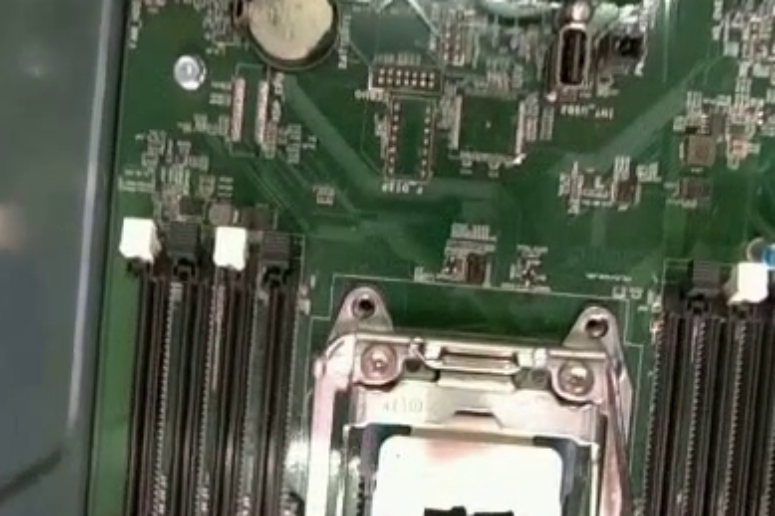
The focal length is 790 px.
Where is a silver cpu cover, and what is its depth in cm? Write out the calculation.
Location: (427, 419)
Endpoints: (312, 443), (626, 463)
Size in the image = √((626 − 312)² + (463 − 443)²) = 315 px
Real size ≈ 7.5 cm
Distance = focal length × real size / size in the image = 790 × 7.5 / 315 = 18.8 cm
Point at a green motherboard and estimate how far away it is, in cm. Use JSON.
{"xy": [507, 124], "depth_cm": 18.9}
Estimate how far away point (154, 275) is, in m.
0.18
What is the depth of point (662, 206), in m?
0.19
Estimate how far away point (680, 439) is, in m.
0.19
